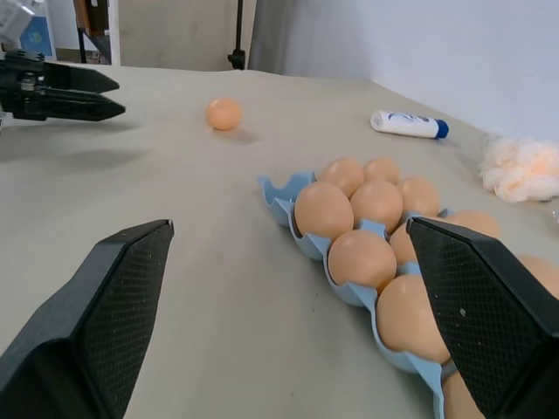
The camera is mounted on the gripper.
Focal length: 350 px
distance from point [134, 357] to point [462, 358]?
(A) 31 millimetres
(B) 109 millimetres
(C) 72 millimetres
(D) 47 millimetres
C
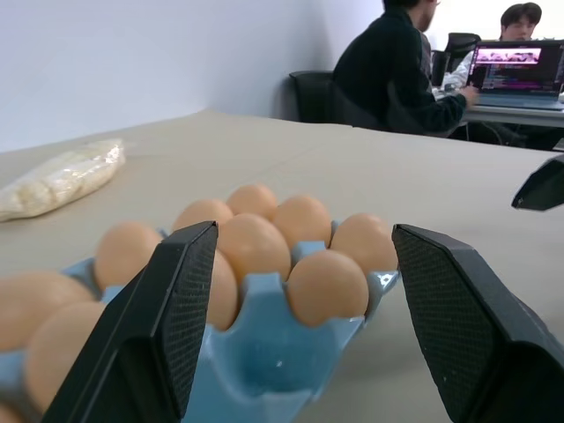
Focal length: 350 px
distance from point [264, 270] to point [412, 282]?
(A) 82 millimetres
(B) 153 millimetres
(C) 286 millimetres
A
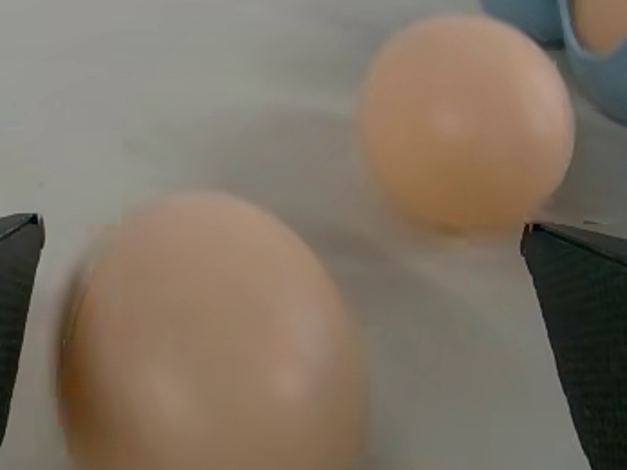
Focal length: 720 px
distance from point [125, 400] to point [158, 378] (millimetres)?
5 millimetres
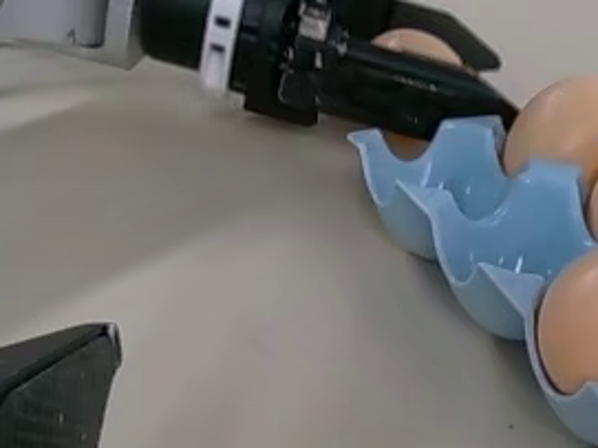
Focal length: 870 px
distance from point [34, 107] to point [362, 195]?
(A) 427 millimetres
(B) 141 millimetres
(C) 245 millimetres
B
